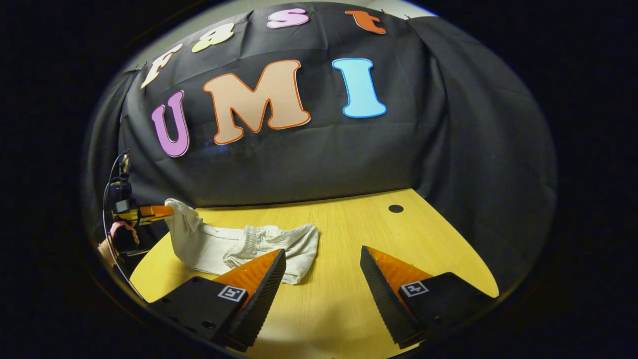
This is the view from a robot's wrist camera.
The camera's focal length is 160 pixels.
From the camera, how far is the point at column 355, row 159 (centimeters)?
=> 56.7 centimeters
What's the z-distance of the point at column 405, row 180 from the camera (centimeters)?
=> 61.4 centimeters
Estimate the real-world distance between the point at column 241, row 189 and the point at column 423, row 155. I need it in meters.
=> 0.772 meters
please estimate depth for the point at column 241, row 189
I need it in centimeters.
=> 60.0 centimeters
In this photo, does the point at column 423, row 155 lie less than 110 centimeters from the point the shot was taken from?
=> yes
